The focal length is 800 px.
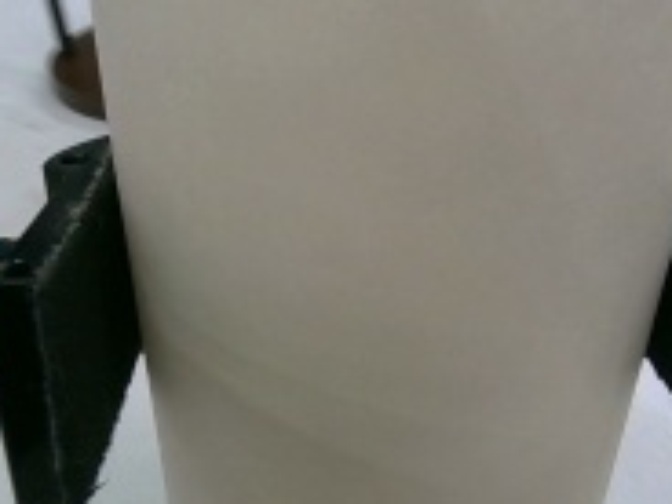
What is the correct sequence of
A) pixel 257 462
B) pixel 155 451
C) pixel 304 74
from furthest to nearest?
pixel 155 451
pixel 257 462
pixel 304 74

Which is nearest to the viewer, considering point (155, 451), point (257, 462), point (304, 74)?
point (304, 74)

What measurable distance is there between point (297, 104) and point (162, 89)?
0.044ft

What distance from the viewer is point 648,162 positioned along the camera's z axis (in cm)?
7.1

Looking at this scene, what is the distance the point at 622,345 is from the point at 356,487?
1.23 inches

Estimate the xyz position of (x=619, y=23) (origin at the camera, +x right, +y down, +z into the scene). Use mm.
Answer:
(22, -18, 61)

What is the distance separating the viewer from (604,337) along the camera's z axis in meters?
0.08

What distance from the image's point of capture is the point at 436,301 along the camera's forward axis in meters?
0.07

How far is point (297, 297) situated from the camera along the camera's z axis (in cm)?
7.1

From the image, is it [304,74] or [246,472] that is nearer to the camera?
[304,74]

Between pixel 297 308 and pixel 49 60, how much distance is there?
0.34 meters

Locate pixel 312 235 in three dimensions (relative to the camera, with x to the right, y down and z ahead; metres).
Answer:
(-0.002, -0.001, 0.067)

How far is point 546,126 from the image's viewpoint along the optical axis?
63mm

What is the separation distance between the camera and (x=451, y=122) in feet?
0.20

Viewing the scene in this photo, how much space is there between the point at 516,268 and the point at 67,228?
43 mm

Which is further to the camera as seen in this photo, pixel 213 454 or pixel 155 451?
pixel 155 451

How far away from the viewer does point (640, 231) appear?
0.07m

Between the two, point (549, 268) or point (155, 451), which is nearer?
point (549, 268)

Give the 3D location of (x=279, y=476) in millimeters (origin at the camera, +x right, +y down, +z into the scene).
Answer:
(-6, 23, 83)

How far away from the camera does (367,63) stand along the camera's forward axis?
0.06 meters

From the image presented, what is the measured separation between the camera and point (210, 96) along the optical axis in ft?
0.21
